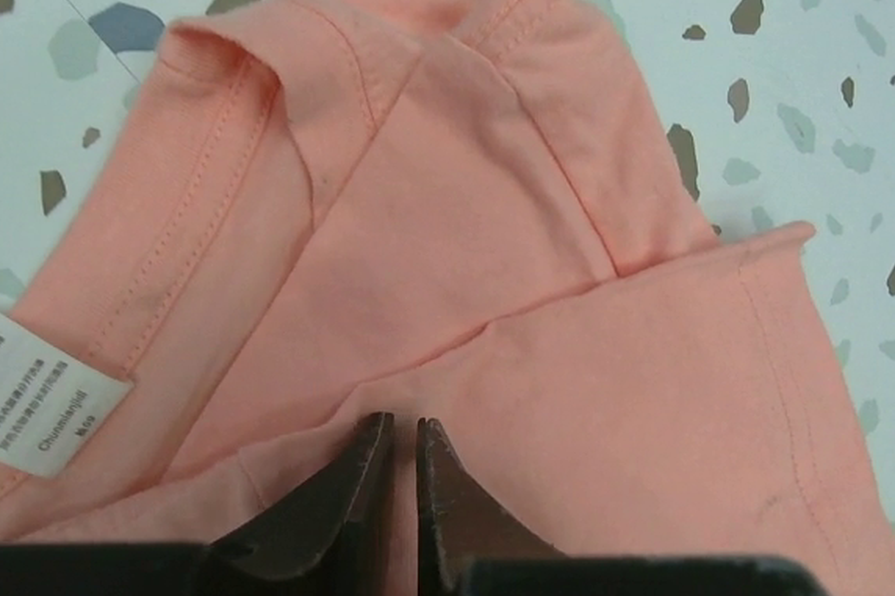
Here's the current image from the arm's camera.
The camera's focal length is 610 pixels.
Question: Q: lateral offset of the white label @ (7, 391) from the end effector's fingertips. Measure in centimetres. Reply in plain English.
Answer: The sideways correction needed to align the end effector with the white label @ (7, 391) is 8.7 cm left.

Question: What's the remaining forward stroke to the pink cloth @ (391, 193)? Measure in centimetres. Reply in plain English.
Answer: In the gripper's forward direction, the gap from the tips to the pink cloth @ (391, 193) measures 4.7 cm.

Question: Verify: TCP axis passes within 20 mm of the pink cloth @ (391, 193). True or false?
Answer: False.

